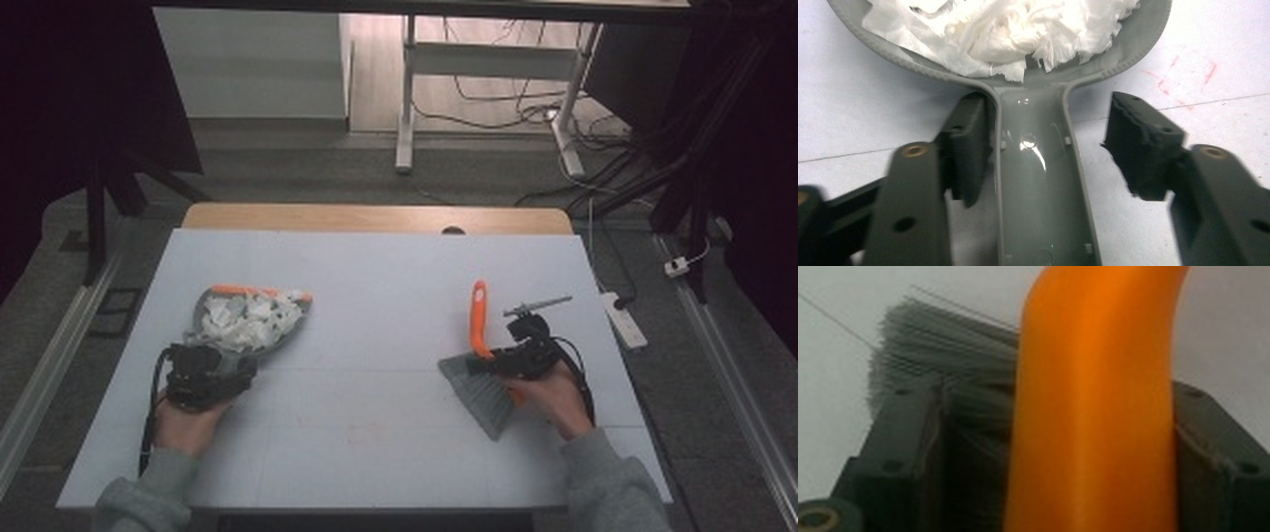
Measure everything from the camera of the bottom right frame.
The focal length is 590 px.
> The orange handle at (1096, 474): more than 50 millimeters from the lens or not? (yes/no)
yes
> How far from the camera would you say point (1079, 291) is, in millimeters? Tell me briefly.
From the lens, point (1079, 291) is about 90 millimeters away.
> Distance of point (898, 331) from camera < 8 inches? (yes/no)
yes
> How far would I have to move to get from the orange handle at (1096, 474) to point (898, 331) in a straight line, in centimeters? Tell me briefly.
distance from the orange handle at (1096, 474) to point (898, 331) is roughly 8.4 centimeters
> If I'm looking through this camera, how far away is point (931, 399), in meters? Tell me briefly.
Point (931, 399) lies at roughly 0.094 meters from the camera.
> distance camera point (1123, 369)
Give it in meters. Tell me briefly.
Point (1123, 369) is at a depth of 0.086 meters.
